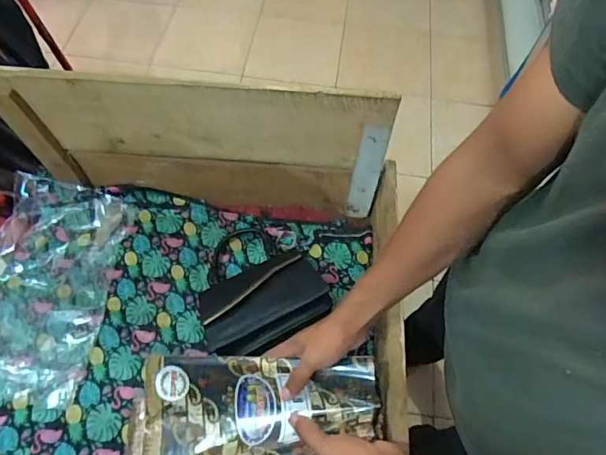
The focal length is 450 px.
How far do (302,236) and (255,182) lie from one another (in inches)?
5.27

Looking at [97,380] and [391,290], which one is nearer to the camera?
[391,290]

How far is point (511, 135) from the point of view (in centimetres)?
36.6

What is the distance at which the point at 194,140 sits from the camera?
71.3cm

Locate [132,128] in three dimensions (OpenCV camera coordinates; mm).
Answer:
(-271, -159, 703)

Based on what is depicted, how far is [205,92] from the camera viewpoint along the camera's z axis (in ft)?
2.014

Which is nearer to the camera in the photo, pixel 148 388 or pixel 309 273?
pixel 148 388

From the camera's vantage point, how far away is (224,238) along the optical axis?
840 mm

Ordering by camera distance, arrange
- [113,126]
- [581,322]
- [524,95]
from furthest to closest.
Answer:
[113,126], [524,95], [581,322]

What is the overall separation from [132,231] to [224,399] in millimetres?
382

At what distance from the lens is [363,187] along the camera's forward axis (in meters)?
0.765

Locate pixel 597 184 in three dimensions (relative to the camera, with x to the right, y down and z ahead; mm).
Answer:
(178, -26, 268)

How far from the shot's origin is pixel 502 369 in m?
0.382

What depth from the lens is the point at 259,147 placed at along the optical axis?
0.730 metres

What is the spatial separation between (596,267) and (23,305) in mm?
827

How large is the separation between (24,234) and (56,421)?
0.343m

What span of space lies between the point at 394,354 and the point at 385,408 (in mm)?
67

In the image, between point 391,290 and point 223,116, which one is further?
point 223,116

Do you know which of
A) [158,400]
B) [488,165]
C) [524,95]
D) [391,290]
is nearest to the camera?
[524,95]

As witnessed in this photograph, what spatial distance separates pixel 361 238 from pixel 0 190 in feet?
2.507

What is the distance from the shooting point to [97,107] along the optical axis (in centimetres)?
66.9

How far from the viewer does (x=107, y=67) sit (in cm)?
184.9

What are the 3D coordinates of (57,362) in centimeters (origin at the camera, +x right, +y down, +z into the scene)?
(-39.1, 21.1, 73.8)
